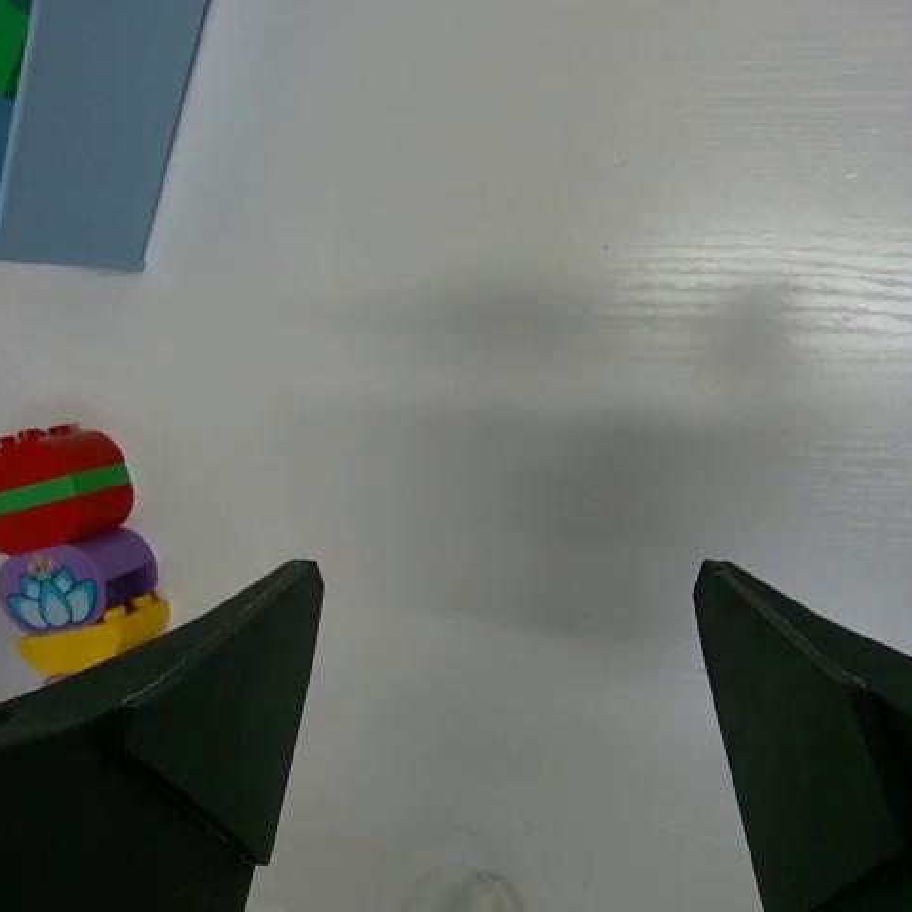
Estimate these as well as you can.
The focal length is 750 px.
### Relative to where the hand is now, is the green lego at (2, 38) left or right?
Left.

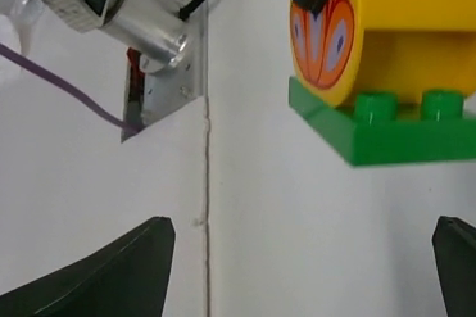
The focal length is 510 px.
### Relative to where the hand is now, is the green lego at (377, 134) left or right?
Right.

